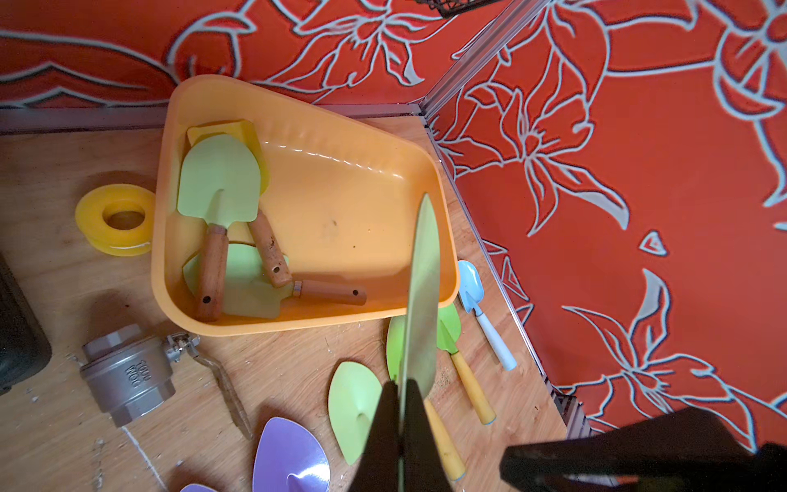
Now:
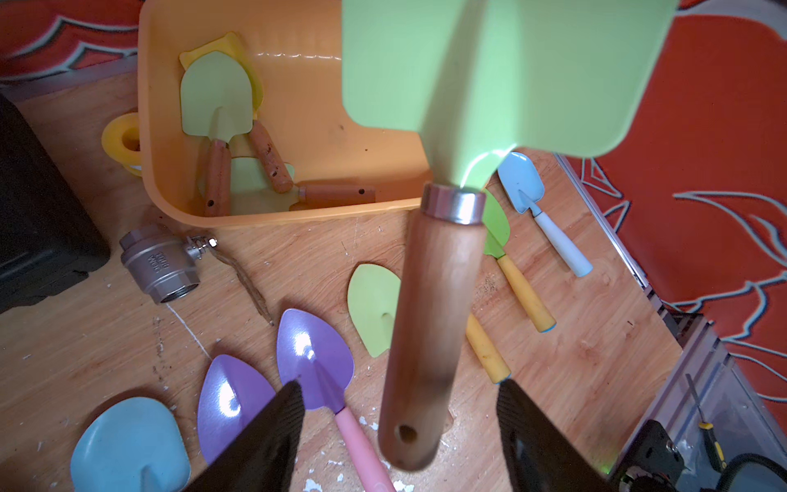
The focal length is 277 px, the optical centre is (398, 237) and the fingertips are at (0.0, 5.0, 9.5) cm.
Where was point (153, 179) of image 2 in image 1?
[162, 280]
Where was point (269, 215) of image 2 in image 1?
[271, 324]
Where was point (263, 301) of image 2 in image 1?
[242, 409]
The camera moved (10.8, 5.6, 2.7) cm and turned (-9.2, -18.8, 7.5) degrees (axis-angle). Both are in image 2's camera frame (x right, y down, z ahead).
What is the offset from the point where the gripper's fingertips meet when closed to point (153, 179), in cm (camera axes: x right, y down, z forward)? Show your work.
In image 1: (162, 280)
Lens distortion: small
Corrected for the turn = (162, 280) rotated by (9.2, 18.8, -7.5) degrees = (294, 251)
Shift in x = 294 − 153 = 141 px
Pixels from centre = 294 − 398 = -104 px
Depth = (focal length × move right − pixels from centre × move ahead) ÷ shift = (277 × 10.8 − (-104) × 2.7) ÷ 141 = (2991.6 − (-280.8)) ÷ 141 = 3272.4 ÷ 141 = 23.2 cm
Right of the camera ≈ -20.7 cm
Down from the camera ≈ -4.6 cm
From the fingertips = (right, down, depth) − fingertips = (-20.7, -4.6, 23.2) − (0.0, 5.0, 9.5) = (-20.7, -9.6, 13.7) cm
If I closed now, would that point be between the fingertips? no
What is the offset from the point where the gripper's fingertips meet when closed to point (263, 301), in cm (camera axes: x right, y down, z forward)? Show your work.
In image 1: (242, 409)
Lens distortion: small
Corrected for the turn = (242, 409) rotated by (9.2, 18.8, -7.5) degrees = (370, 349)
Shift in x = 370 − 263 = 107 px
Pixels from centre = 370 − 398 = -28 px
Depth = (focal length × move right − pixels from centre × move ahead) ÷ shift = (277 × 10.8 − (-28) × 2.7) ÷ 107 = (2991.6 − (-75.6)) ÷ 107 = 3067.2 ÷ 107 = 28.7 cm
Right of the camera ≈ -14.0 cm
Down from the camera ≈ 6.2 cm
From the fingertips = (right, down, depth) − fingertips = (-14.0, 6.2, 28.7) − (0.0, 5.0, 9.5) = (-14.0, 1.2, 19.2) cm
If I closed now, would that point be between the fingertips? no
